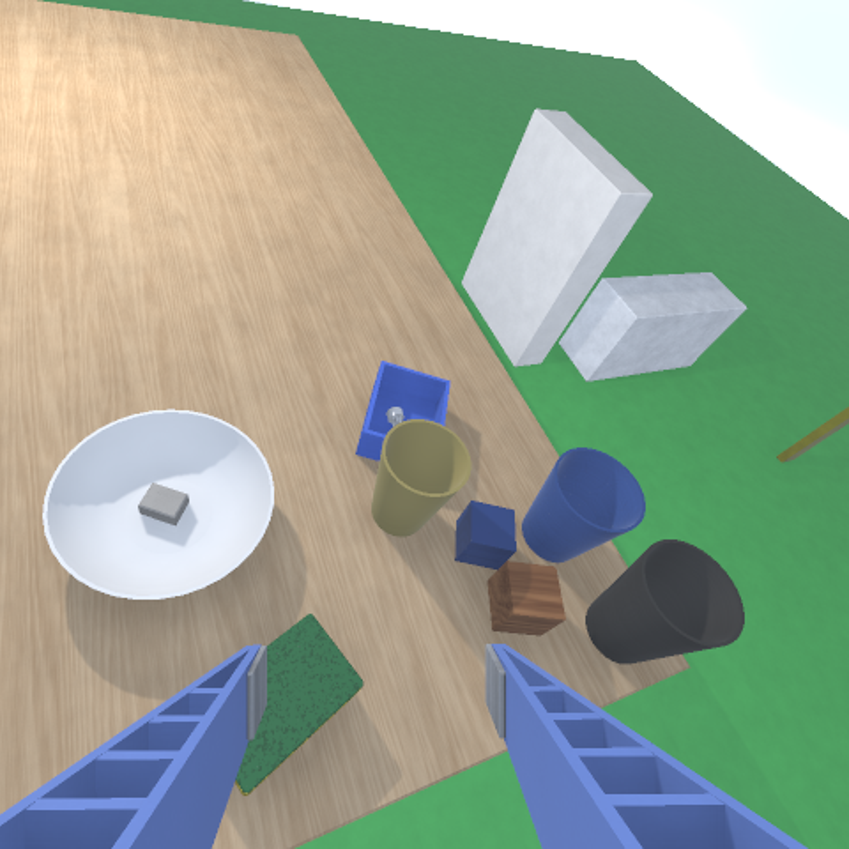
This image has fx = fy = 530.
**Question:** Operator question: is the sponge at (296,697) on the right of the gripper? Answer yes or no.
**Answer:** no

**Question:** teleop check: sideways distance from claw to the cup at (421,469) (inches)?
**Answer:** right 1.8 inches

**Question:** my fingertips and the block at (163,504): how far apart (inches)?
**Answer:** 15.2 inches

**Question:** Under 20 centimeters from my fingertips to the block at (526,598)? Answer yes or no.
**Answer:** no

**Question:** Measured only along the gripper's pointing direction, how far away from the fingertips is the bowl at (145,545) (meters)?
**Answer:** 0.328 meters

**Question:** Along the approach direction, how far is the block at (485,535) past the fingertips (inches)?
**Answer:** 14.2 inches

